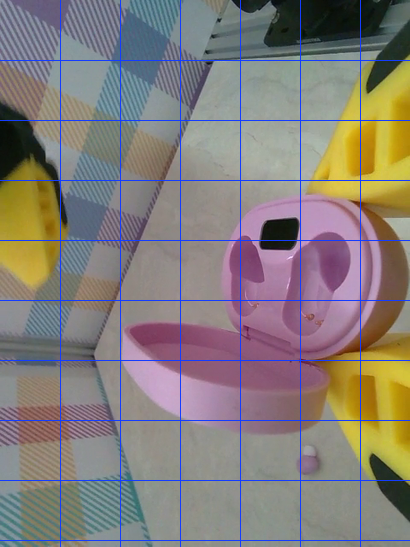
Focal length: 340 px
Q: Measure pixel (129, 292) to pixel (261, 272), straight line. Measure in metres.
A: 0.658 m.
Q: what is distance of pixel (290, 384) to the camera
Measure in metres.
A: 0.075 m.
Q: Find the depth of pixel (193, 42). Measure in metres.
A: 0.661 m.
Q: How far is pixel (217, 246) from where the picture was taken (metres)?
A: 0.511 m.
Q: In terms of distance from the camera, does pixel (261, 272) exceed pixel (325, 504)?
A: No.
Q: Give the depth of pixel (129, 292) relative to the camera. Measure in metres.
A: 0.738 m.
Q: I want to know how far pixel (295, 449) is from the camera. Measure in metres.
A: 0.337 m.
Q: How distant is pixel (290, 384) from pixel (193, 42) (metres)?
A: 0.767 m.
